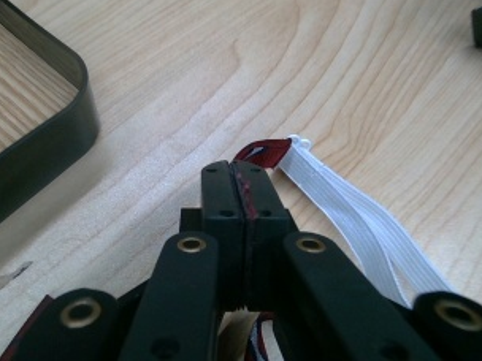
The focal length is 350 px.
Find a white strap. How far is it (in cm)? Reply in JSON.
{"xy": [389, 254], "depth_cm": 10.8}
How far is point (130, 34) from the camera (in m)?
0.171
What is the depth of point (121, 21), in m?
0.175
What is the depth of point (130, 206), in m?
0.132
